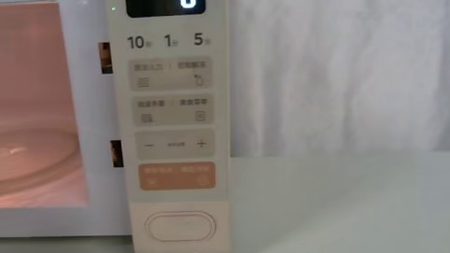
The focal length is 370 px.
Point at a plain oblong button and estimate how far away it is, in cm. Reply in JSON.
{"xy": [181, 226], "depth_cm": 30.0}
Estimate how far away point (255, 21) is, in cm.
54.8
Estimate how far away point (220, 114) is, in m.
0.27
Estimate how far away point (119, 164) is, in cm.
29.1
